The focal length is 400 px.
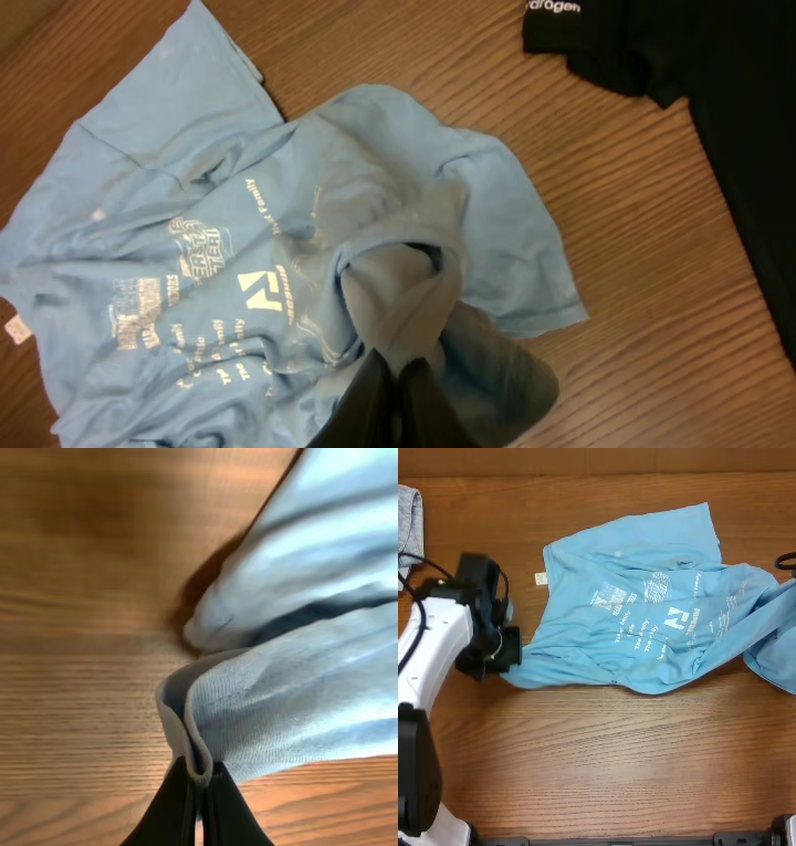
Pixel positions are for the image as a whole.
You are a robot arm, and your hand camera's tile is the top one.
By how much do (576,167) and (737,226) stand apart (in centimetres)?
13.2

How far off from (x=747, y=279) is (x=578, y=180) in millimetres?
152

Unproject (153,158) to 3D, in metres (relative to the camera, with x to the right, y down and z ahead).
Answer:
(-0.235, -0.062, 0.390)

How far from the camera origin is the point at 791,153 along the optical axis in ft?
0.991

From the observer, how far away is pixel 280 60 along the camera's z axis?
0.368 meters

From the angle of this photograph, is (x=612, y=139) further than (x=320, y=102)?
No

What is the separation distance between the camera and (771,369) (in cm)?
31.7

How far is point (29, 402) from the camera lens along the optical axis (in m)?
0.423

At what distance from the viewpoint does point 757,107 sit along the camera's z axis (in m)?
0.304

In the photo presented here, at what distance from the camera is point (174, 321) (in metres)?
0.380

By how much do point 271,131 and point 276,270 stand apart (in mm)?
126

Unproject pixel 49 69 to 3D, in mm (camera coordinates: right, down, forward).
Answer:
(-350, -155, 405)

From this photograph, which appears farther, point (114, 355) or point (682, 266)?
point (114, 355)

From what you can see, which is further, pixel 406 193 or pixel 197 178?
pixel 197 178

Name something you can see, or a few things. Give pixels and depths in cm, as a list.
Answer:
- black T-shirt (697,74): 30.8 cm

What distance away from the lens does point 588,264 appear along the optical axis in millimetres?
334

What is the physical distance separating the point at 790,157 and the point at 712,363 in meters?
0.169

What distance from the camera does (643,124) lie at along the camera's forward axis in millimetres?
324
